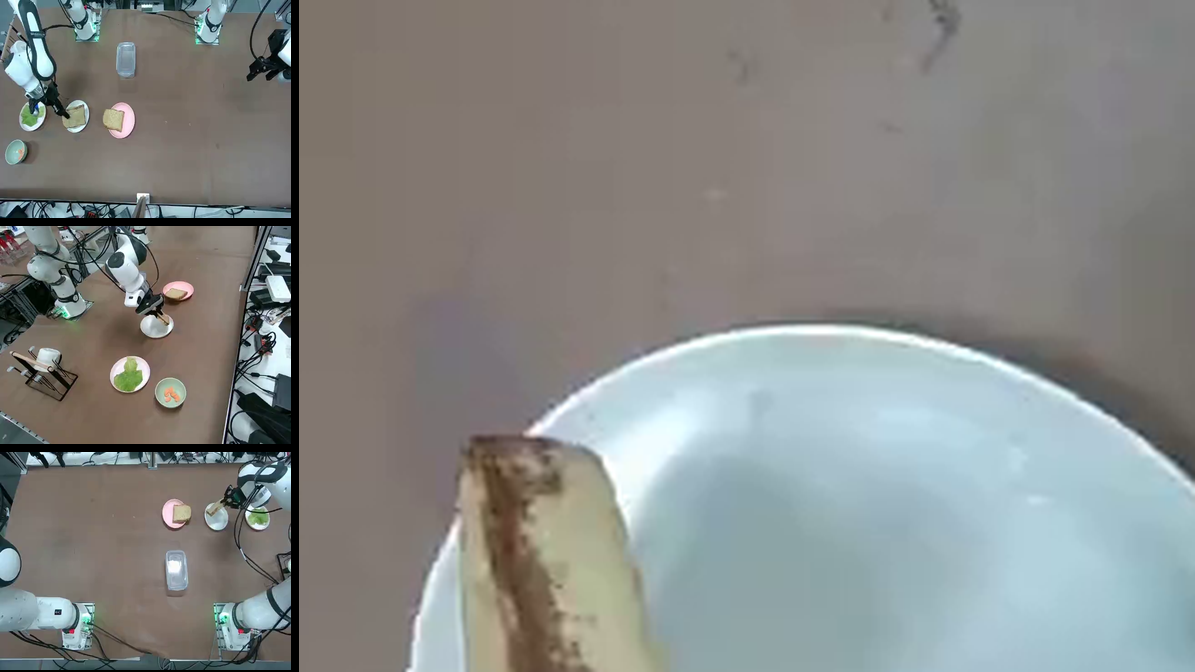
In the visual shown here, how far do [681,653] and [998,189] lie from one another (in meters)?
0.110

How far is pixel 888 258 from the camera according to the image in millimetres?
248

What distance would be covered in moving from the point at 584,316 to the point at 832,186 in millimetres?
58

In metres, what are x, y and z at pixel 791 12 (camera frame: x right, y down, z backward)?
(0.008, -0.060, -0.251)

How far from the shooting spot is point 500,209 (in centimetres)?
27.4

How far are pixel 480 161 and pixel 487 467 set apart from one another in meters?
0.142

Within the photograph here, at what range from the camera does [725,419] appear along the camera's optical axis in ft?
0.826

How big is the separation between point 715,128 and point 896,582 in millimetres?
95

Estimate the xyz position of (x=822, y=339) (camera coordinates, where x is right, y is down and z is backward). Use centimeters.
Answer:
(1.3, 0.1, -24.3)

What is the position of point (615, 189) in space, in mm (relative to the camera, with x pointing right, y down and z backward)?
(-27, -29, -265)

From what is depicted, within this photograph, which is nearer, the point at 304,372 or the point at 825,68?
the point at 825,68

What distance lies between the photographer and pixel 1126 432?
22.6 centimetres

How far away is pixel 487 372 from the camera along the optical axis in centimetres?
27.9

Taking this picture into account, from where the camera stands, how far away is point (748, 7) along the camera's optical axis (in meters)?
0.254

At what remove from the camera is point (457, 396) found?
11.08 inches

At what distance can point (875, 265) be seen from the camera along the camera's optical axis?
0.817 feet

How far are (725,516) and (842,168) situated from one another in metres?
0.071

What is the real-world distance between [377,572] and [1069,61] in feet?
0.604

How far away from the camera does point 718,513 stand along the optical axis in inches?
10.08
